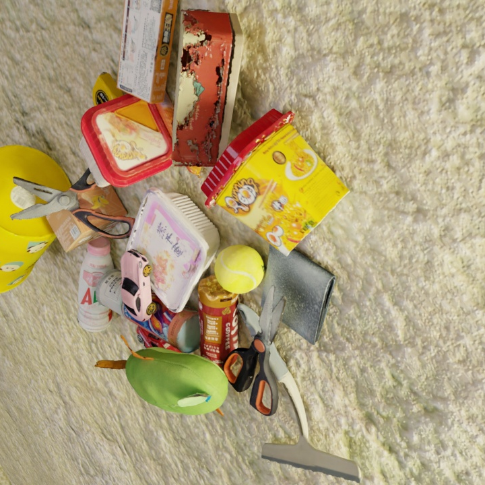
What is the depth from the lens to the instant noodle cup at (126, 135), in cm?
88.4
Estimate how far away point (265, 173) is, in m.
0.63
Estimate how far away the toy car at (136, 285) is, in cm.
95.4
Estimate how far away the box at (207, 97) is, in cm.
71.2
